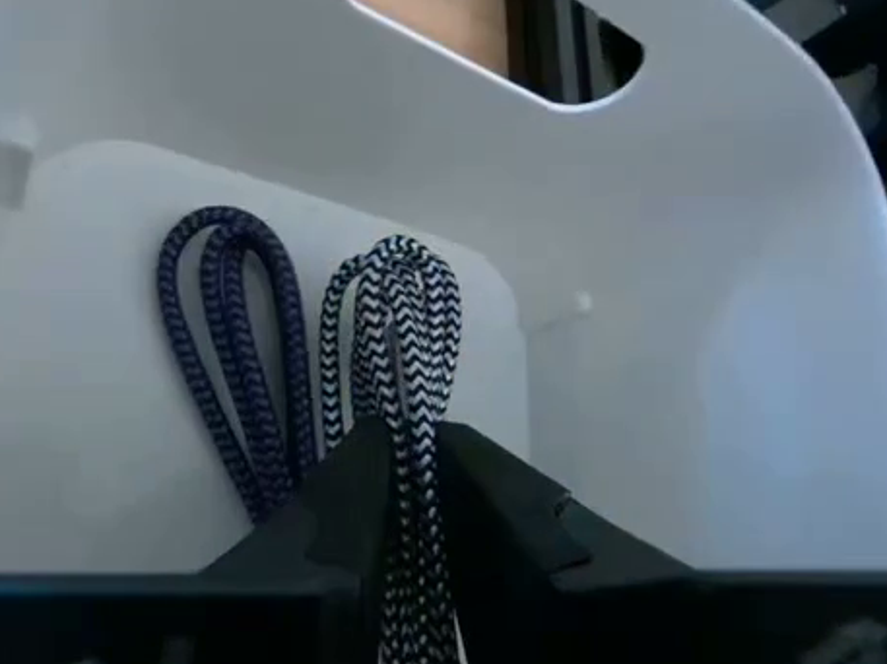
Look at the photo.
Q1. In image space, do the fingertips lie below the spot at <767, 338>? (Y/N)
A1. Y.

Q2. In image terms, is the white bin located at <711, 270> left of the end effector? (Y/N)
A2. N

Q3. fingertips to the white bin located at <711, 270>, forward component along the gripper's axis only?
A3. Roughly 2.8 cm ahead of the tips.

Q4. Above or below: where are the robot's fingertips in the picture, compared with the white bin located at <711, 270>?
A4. The robot's fingertips appear below the white bin located at <711, 270> in the picture.

